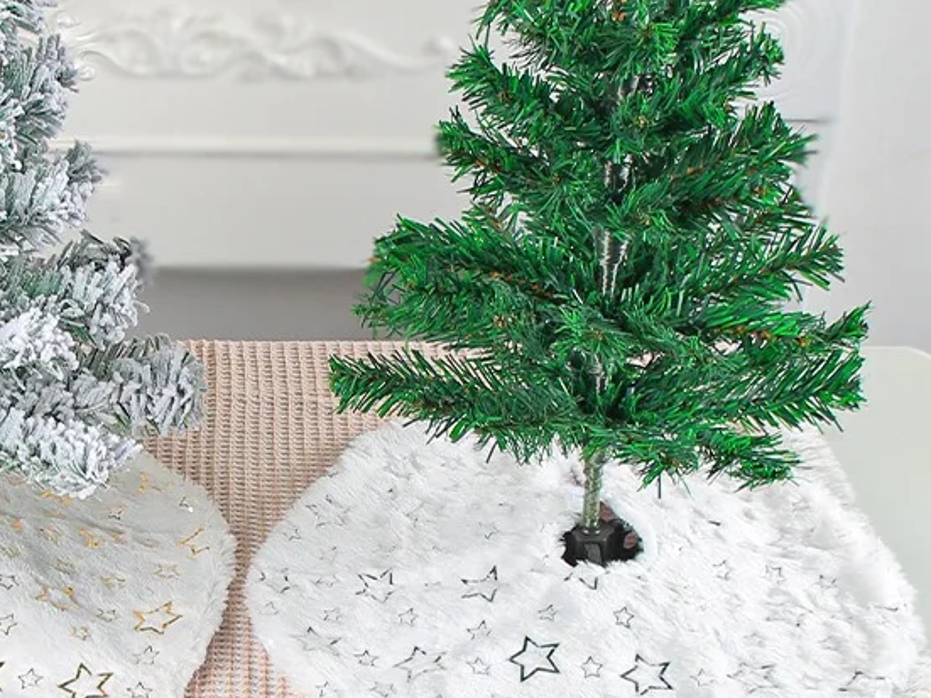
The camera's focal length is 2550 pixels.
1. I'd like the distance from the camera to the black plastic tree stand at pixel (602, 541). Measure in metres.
1.412 m
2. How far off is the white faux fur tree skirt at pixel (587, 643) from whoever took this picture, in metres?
1.355 m
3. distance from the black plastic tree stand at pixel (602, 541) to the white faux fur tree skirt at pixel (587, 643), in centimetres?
7.7 cm
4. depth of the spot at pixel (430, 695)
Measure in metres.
1.327 m
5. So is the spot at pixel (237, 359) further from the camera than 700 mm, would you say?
yes
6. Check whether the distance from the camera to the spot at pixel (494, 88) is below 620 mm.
no
